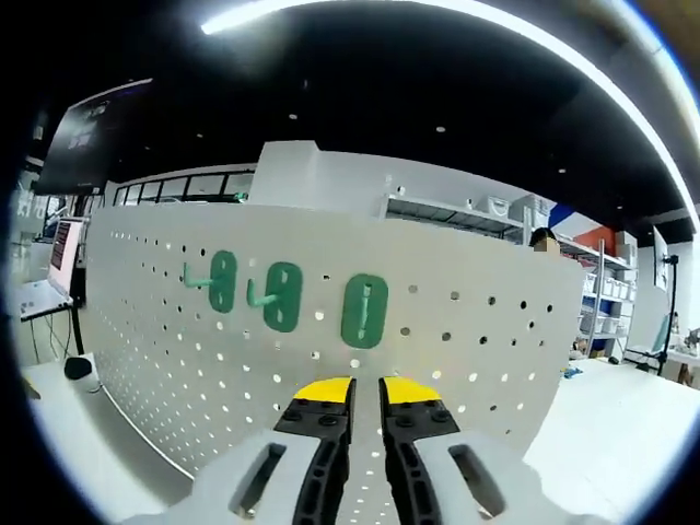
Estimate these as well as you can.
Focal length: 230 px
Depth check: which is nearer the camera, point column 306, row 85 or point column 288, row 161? Going with point column 306, row 85.
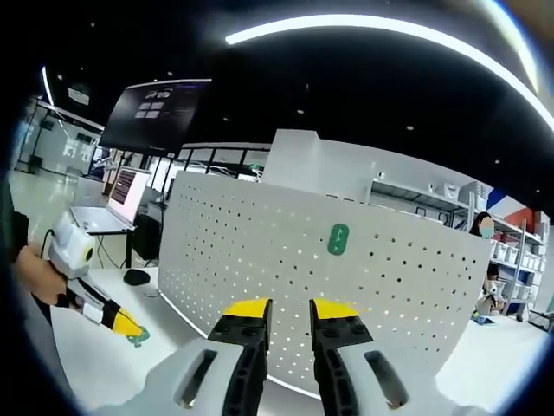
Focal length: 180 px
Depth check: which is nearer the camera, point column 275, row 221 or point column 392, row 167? Going with point column 275, row 221.
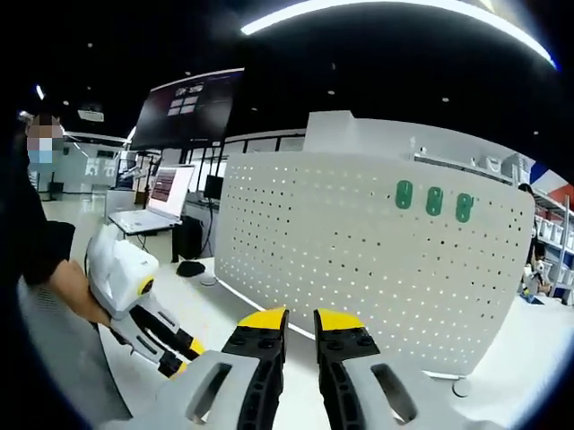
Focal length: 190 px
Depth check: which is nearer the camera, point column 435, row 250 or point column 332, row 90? Going with point column 435, row 250.
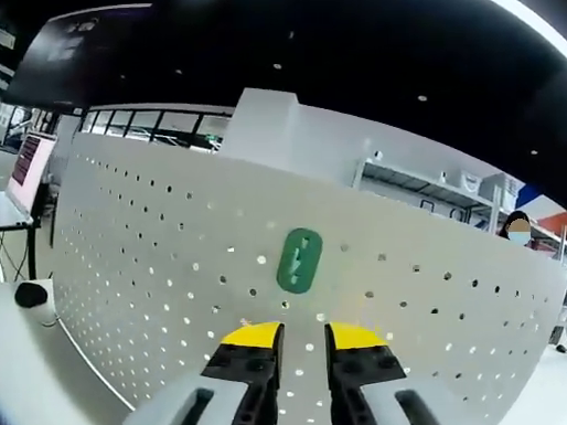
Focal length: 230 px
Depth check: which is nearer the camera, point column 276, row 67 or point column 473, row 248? Going with point column 473, row 248.
